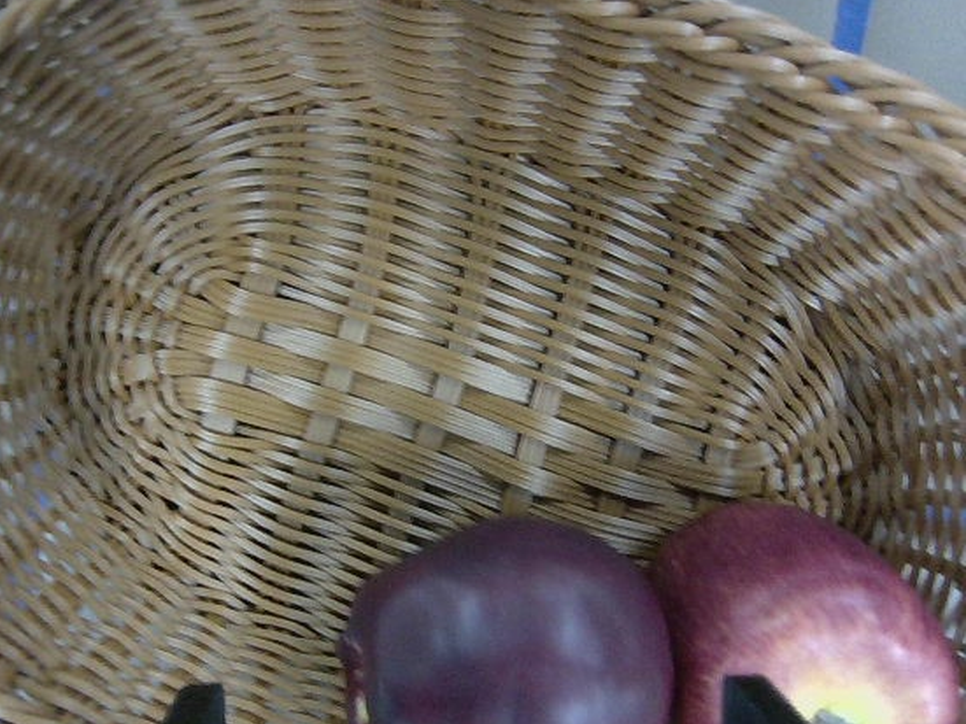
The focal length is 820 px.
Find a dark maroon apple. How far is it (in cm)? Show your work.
Pixel: (504, 654)
Edge pixels: (347, 694), (668, 650)
Apparent size = sqrt((668 - 347)^2 + (694 - 650)^2) = 324 px
True size: about 8.5 cm
Depth = focal length * true size / apparent size = 820 * 8.5 / 324 = 21.5 cm
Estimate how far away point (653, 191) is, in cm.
25.0
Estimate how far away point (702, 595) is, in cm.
21.8
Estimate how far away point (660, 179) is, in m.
0.245
